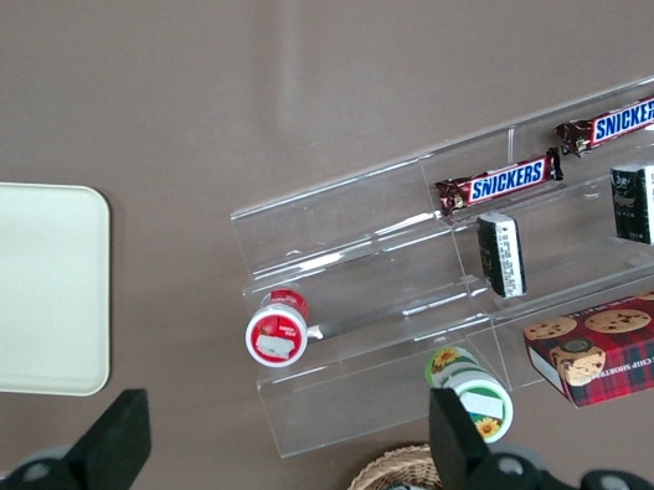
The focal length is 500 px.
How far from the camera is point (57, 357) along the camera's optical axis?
619mm

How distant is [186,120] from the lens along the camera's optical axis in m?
0.572

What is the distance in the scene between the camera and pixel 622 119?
0.493 meters

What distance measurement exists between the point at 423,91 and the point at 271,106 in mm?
178

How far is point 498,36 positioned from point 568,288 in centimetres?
29.9

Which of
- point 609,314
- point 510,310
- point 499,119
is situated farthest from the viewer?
point 499,119

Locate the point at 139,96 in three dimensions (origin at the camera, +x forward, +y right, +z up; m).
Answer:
(0.569, -0.219, 0.174)

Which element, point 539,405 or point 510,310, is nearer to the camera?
point 510,310

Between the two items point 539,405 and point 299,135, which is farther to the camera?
point 539,405

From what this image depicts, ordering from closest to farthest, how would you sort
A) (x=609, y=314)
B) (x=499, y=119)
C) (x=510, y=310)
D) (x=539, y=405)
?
(x=609, y=314) → (x=510, y=310) → (x=499, y=119) → (x=539, y=405)

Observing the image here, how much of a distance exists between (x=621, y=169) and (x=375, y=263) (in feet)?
0.876

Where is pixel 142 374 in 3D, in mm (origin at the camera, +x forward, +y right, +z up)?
(615, -228, -159)

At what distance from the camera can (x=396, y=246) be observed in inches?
22.86

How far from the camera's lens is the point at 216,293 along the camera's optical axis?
601 mm

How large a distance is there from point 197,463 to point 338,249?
1.065 feet

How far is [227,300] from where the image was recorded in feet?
1.976

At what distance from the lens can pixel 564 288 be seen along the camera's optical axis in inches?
22.48

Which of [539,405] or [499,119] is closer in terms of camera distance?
[499,119]

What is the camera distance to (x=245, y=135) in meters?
0.573

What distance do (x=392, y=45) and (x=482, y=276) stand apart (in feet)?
0.949

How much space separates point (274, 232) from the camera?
58.7 centimetres

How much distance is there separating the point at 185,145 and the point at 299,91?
0.149m

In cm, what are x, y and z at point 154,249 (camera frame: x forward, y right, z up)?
(59.4, -20.8, -0.6)
